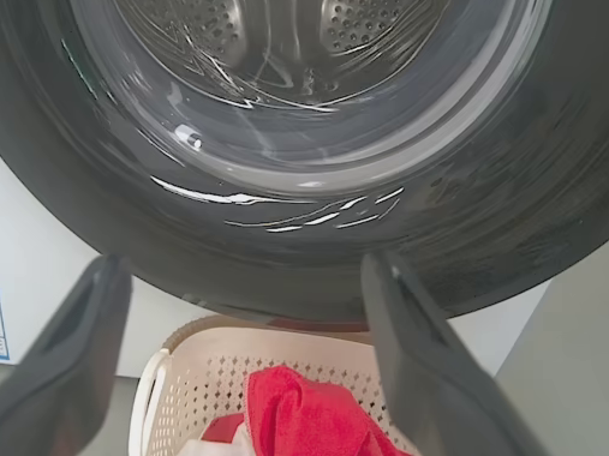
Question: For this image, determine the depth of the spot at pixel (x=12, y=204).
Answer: 0.480 metres

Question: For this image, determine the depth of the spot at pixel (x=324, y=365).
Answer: 0.596 metres

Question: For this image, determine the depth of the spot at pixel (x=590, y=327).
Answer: 0.964 metres

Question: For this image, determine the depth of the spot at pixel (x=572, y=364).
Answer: 0.883 metres

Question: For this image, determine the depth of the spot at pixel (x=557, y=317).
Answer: 0.956 metres

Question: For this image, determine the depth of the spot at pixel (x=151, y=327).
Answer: 0.593 metres

